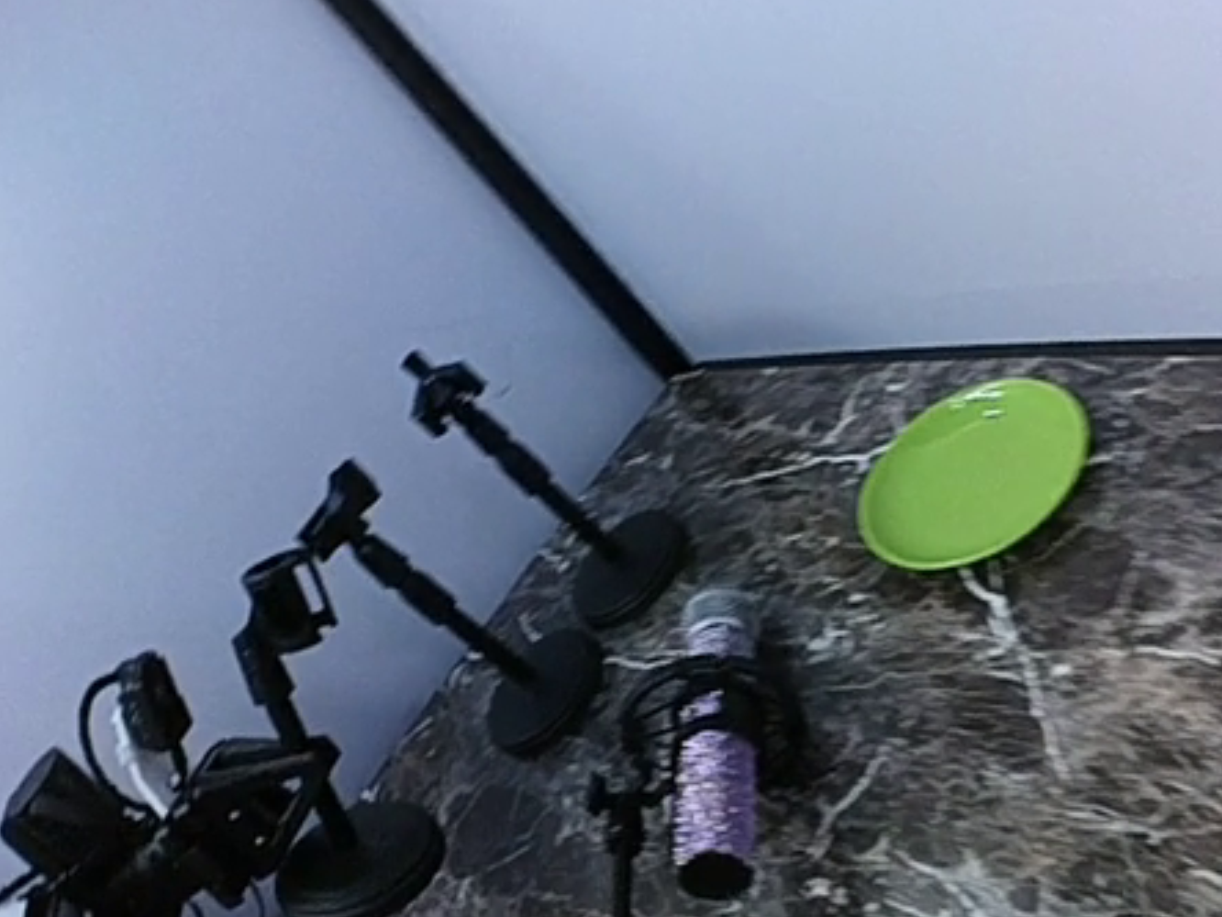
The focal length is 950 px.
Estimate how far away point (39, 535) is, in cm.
63.3
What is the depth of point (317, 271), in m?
0.770
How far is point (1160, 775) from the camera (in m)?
0.371
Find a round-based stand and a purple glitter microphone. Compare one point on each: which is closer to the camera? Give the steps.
Round-based stand: at (615, 587), depth ≈ 71.8 cm
Purple glitter microphone: at (719, 761), depth ≈ 44.6 cm
Comparison: 44.6 < 71.8
Closer: purple glitter microphone
